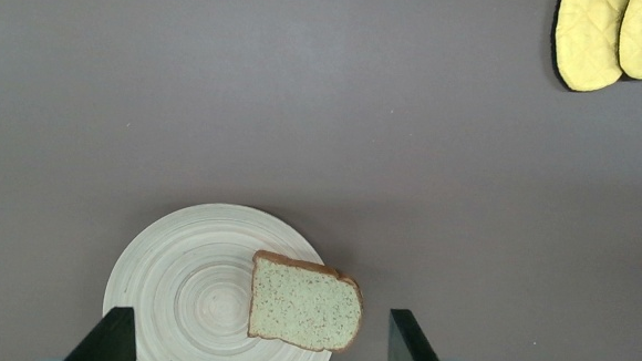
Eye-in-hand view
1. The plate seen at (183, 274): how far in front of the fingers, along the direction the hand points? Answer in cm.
I'd say 36.9cm.
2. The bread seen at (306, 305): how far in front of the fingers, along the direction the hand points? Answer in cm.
I'd say 31.8cm.
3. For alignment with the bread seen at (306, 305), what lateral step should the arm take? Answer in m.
From here, 0.027m right.
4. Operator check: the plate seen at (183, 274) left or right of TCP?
I'd say left.
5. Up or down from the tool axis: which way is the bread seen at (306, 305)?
It's down.
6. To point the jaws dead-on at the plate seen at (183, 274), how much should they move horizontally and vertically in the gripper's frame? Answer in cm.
You'd move 12.7cm left and 12.3cm down.
